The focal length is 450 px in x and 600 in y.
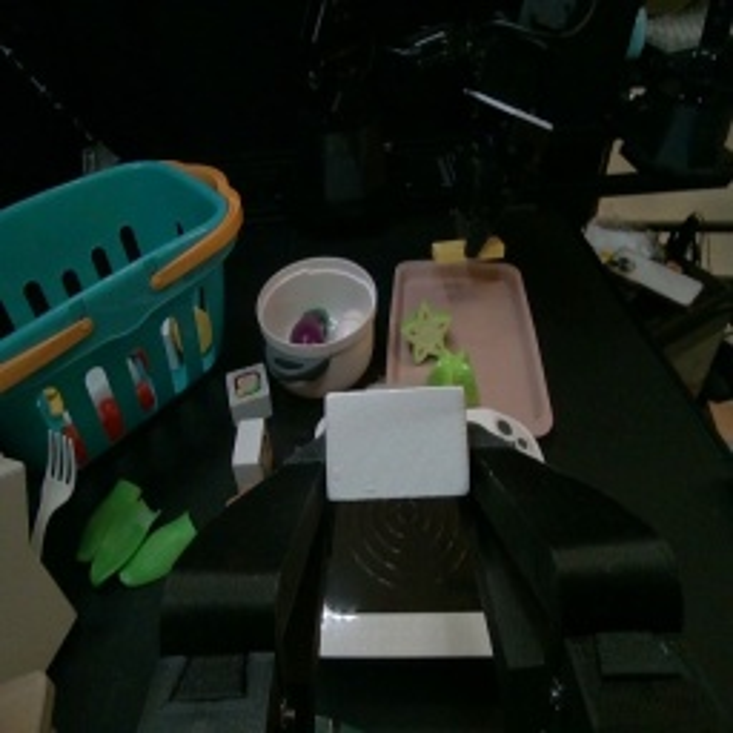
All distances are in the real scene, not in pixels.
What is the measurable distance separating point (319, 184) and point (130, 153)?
1.144 ft

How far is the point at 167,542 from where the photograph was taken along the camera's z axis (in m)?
0.379

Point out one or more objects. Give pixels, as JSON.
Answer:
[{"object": "flat white block", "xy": [399, 448]}, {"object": "white bowl", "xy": [316, 310]}]

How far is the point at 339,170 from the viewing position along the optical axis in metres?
0.660

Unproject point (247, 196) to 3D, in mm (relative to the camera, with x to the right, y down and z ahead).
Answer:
(-201, -218, 750)

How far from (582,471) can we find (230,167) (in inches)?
26.01

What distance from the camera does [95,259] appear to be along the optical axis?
511 mm

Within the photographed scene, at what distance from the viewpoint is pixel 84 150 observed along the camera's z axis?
727 millimetres

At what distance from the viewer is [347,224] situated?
693mm

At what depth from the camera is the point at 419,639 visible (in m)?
0.283

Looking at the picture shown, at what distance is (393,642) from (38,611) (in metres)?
0.243

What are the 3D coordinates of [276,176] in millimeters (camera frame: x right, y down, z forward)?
(-156, -248, 764)

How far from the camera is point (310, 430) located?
455 mm

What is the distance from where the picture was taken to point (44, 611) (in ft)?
1.013
